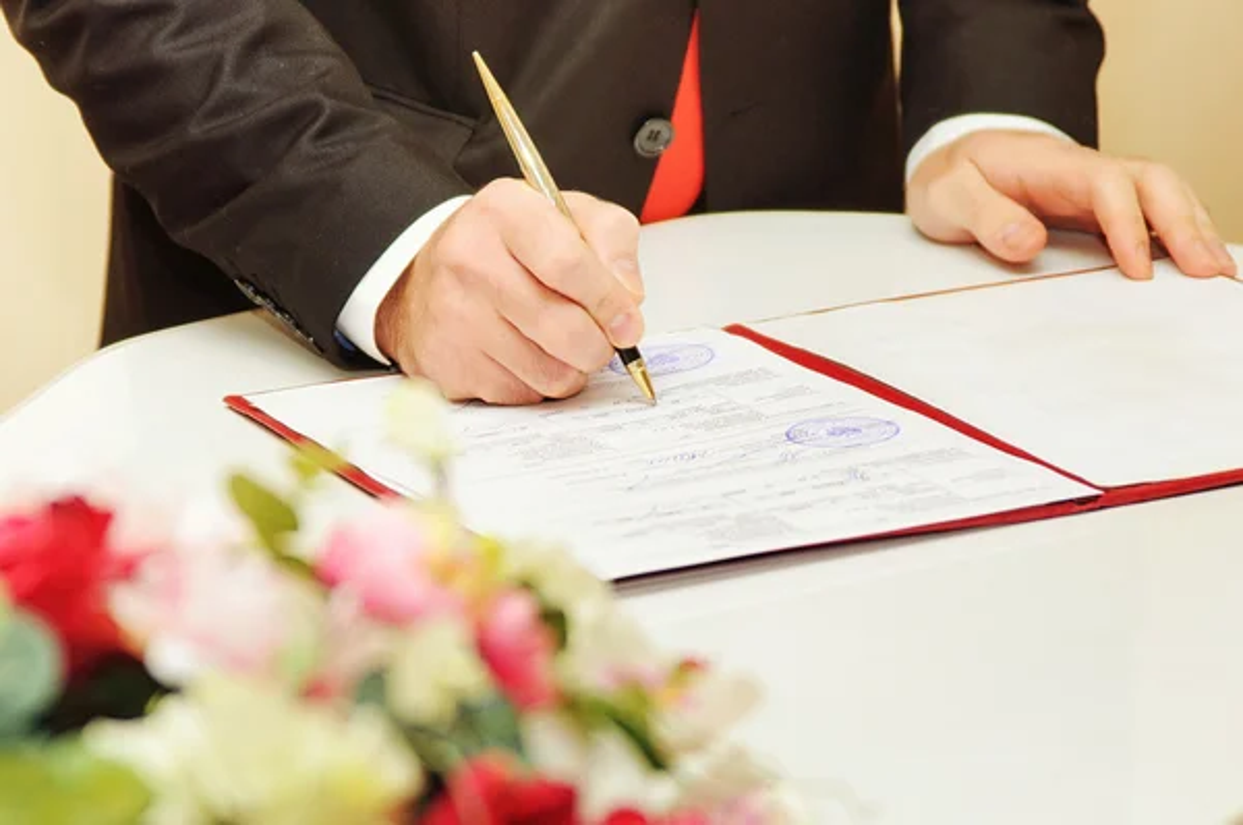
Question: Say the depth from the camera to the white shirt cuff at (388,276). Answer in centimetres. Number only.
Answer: 90.3

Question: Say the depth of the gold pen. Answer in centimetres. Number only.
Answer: 84.7

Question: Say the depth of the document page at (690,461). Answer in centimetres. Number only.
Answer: 77.5

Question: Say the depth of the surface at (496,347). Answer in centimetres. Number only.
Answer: 83.6

